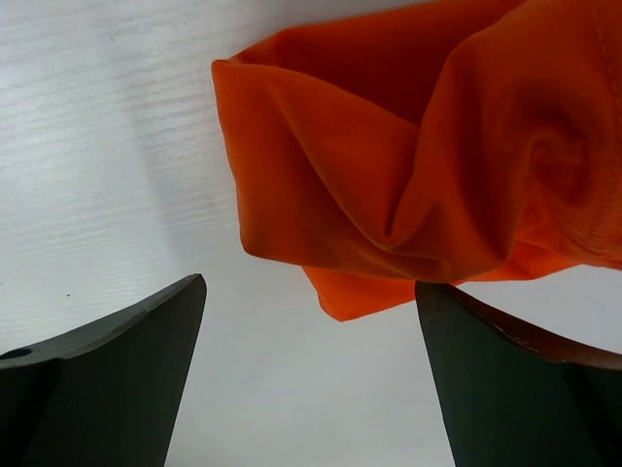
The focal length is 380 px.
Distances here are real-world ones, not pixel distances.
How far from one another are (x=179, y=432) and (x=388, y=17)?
312 mm

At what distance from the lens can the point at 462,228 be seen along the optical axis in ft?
0.355

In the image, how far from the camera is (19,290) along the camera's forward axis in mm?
203

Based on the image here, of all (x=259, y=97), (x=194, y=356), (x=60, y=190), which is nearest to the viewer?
(x=259, y=97)

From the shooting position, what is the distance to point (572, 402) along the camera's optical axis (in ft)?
0.199

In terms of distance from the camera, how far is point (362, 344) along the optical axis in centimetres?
23.5

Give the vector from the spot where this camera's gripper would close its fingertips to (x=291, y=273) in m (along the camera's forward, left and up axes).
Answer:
(0.050, 0.010, -0.001)

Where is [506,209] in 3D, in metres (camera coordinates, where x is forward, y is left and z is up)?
(0.109, -0.056, 0.008)

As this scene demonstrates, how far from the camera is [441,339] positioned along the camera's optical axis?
0.402 ft

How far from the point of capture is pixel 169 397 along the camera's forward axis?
11.5 cm

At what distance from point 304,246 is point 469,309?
0.190 feet

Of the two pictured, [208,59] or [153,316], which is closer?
[153,316]

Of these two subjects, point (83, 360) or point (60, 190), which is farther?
point (60, 190)

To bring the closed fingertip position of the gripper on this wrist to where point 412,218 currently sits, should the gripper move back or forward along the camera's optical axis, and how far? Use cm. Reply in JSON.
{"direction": "back", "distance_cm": 4.0}

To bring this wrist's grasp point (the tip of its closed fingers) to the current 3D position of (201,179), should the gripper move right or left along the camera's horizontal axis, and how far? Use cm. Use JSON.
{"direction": "left", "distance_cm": 4.7}

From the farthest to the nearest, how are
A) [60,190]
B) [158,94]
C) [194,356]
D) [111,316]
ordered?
1. [194,356]
2. [60,190]
3. [158,94]
4. [111,316]

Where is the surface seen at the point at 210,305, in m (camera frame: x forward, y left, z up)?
(0.211, 0.057, -0.037)

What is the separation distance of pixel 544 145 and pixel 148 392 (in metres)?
0.129

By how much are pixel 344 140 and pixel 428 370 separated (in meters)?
0.192

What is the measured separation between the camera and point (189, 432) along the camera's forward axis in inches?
11.68

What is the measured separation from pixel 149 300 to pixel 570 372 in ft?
0.350

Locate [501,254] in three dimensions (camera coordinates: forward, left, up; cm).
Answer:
(11.2, -5.7, -0.5)

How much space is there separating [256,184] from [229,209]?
0.046m

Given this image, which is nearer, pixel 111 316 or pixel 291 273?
pixel 111 316

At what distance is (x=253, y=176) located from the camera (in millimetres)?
132

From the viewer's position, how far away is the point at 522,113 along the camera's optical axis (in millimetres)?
102

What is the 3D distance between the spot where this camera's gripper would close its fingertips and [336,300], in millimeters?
37
